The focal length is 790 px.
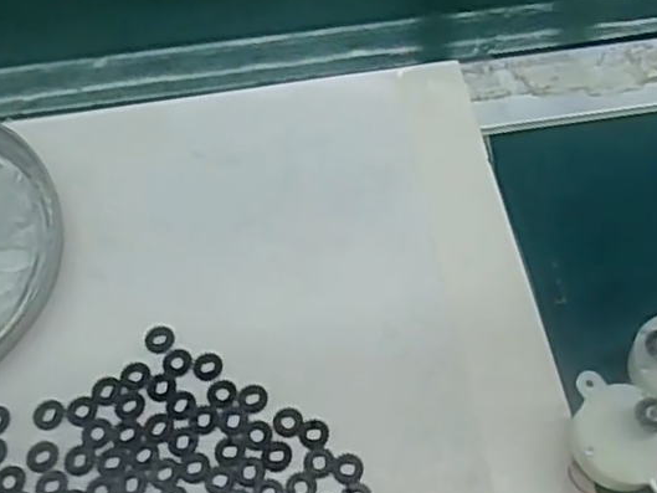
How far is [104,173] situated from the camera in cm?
33.3

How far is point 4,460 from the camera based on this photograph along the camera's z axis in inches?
11.02

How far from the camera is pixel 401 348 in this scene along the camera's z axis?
0.295 meters

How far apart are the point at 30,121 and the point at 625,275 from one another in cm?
25.4

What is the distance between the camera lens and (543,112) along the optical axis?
345 mm

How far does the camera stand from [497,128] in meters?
0.341

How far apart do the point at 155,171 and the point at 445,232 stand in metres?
0.124

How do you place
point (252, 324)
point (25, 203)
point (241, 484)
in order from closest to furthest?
1. point (241, 484)
2. point (252, 324)
3. point (25, 203)

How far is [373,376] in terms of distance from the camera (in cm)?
28.9

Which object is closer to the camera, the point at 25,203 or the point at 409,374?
the point at 409,374

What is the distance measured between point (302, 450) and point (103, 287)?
101mm

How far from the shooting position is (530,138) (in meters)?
0.340

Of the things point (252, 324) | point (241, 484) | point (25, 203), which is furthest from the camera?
point (25, 203)

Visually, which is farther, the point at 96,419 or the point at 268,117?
the point at 268,117

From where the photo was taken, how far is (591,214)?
1.051 ft

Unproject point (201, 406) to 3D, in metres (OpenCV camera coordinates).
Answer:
(-0.045, 0.057, 0.286)

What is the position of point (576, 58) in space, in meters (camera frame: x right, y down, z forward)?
(0.115, -0.087, 0.359)

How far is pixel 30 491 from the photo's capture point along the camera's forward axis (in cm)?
27.4

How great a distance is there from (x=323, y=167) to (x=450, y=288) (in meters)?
0.076

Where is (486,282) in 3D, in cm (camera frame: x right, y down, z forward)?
(6.2, 1.4, 30.5)

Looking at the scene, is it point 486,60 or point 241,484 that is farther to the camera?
point 486,60

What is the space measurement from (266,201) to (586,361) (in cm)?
14.1

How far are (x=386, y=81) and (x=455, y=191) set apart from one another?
0.213 ft
